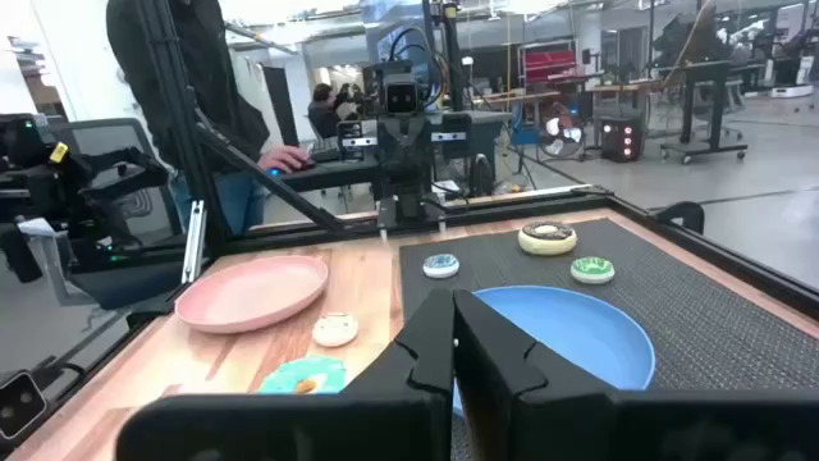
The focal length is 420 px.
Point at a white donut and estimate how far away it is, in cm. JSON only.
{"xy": [334, 328], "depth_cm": 45.0}
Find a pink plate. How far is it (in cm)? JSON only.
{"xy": [254, 293], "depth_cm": 57.5}
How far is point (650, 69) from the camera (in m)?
3.799
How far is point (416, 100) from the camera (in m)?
0.576
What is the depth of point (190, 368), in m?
0.437
